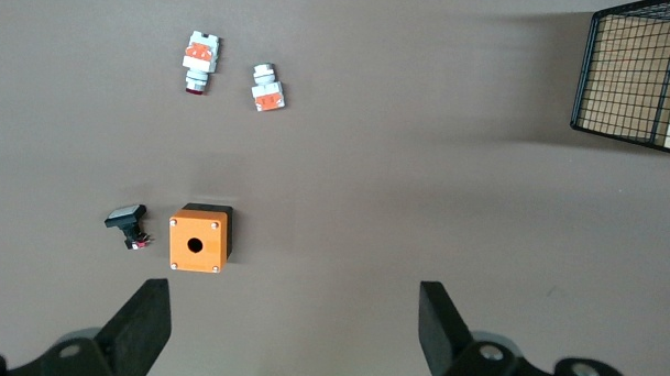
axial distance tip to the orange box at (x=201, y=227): 40.7 cm.
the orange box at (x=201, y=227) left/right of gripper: Left.
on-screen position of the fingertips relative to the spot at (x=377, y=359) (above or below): Above.
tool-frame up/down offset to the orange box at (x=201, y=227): Down: 8.6 cm.
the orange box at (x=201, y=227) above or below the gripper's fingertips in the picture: Above.
